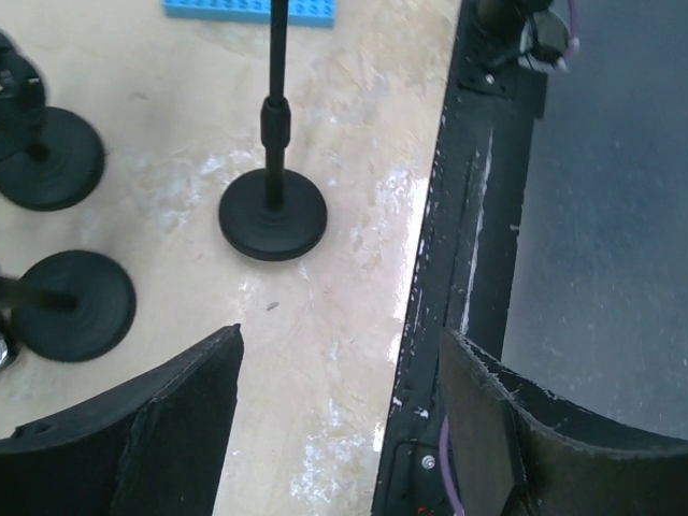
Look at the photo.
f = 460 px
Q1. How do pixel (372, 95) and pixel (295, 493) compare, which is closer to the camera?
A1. pixel (295, 493)

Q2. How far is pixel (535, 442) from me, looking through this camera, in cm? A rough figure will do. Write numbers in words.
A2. seven centimetres

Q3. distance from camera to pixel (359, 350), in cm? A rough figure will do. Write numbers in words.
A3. forty-nine centimetres

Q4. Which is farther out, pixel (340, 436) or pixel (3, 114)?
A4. pixel (340, 436)

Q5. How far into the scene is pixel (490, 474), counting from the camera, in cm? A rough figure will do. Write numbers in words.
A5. nine centimetres

